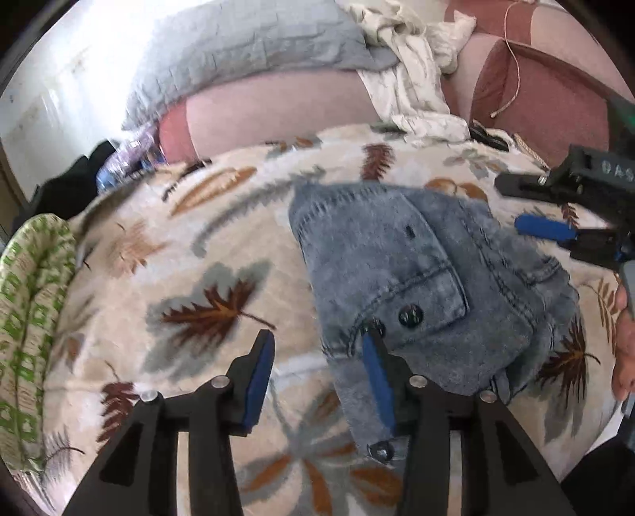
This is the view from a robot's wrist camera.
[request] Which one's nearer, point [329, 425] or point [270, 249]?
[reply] Point [329, 425]
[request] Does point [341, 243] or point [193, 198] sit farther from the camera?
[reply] Point [193, 198]
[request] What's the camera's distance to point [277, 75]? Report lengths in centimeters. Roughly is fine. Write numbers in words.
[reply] Forty centimetres
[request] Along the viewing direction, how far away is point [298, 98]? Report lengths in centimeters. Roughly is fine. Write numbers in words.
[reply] Forty-three centimetres
